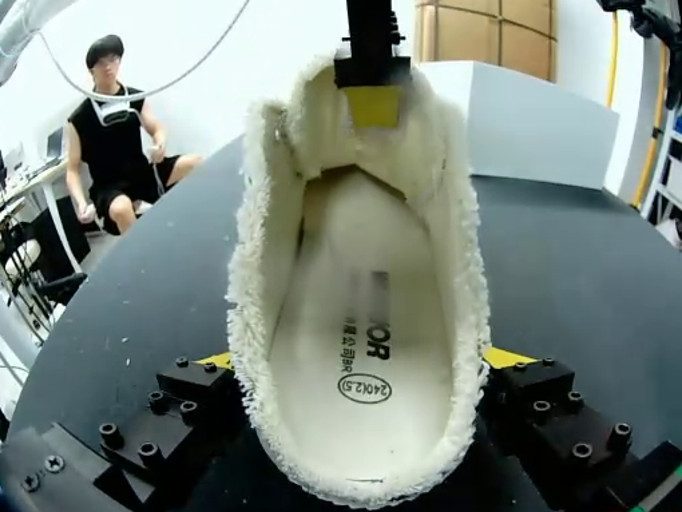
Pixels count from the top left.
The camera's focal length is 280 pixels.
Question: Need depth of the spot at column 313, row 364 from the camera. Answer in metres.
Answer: 0.091

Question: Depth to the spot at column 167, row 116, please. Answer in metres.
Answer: 1.388

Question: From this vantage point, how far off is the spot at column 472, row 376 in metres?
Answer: 0.063

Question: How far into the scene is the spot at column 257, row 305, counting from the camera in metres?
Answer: 0.080

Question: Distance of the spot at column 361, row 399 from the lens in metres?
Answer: 0.080

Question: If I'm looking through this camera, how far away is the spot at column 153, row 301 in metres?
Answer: 0.151

